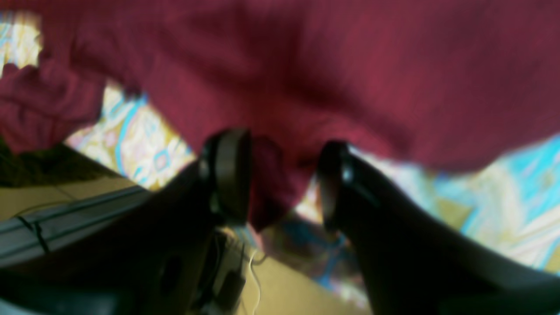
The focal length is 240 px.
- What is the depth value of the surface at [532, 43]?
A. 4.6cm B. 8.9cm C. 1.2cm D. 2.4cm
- B
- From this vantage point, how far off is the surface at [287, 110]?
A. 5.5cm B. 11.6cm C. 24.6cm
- B
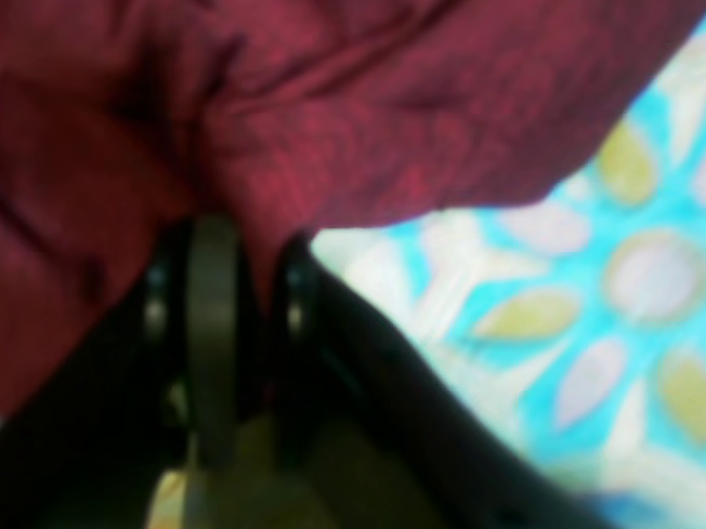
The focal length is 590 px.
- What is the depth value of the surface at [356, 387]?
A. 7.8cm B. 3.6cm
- A
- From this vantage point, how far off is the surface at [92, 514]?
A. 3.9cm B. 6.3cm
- B
